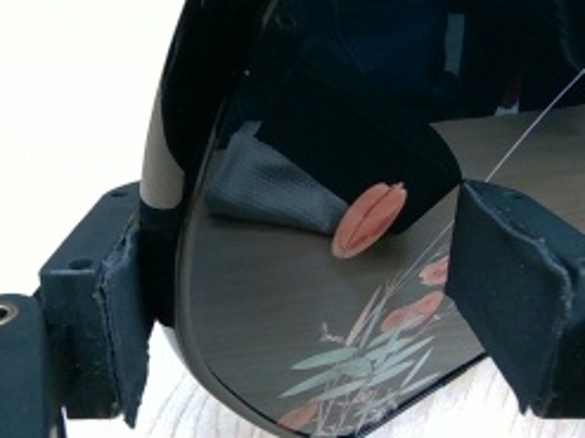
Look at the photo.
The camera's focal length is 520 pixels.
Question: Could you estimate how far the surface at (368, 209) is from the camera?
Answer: 0.099 m

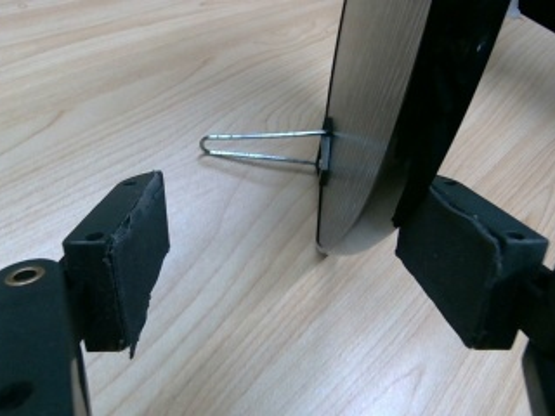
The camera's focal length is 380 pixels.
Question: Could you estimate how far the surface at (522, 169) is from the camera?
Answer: 0.291 m

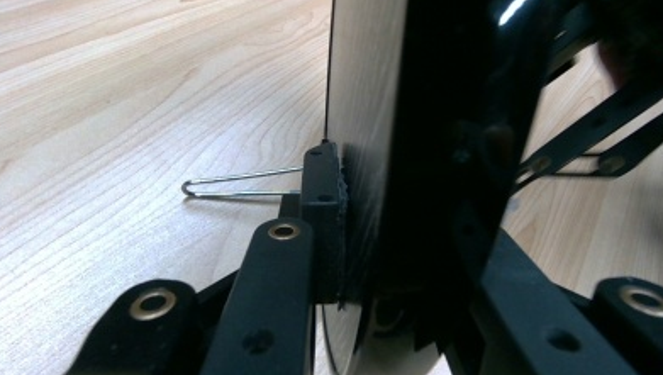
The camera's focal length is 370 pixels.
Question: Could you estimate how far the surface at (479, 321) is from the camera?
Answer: 0.063 m

